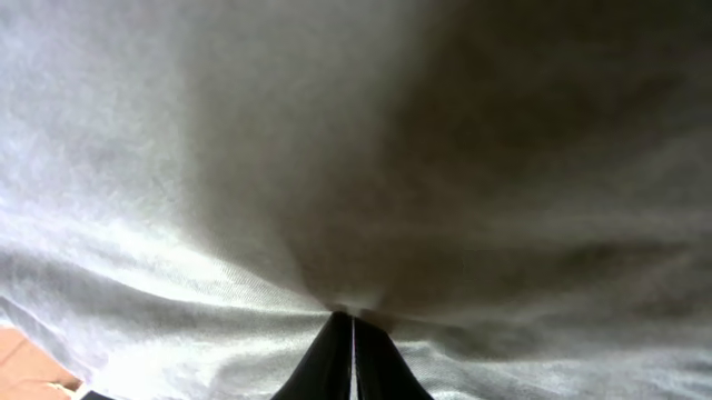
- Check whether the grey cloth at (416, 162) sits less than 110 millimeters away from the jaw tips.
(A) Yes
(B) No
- (A)
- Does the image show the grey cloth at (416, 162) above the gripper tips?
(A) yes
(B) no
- (A)
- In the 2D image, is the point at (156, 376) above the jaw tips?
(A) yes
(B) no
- (B)
